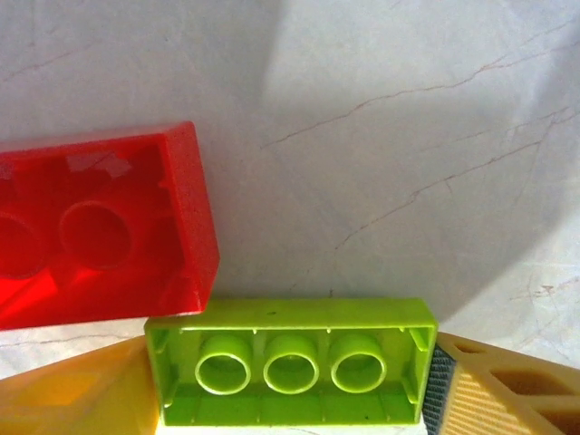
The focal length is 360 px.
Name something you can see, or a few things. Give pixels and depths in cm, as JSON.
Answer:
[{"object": "green lego", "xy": [290, 363], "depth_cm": 8.7}]

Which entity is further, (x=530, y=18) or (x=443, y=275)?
(x=443, y=275)

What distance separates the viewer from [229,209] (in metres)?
0.081

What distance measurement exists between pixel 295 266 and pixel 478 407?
46 mm

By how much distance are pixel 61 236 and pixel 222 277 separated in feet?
0.122

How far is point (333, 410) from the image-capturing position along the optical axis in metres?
0.088

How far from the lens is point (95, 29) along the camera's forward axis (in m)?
0.067

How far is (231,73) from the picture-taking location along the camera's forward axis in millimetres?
71

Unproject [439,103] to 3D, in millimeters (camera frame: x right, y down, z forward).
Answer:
(32, -24, 73)

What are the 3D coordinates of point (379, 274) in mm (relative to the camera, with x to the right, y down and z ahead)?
(23, 14, 88)

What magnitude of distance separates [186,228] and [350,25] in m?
0.049

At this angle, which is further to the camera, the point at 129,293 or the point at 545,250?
the point at 545,250

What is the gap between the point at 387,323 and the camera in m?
0.078

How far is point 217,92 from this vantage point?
2.83 inches

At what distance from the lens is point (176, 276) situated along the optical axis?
6.3 cm

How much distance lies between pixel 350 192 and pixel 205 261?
0.035 m

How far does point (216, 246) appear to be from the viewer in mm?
81
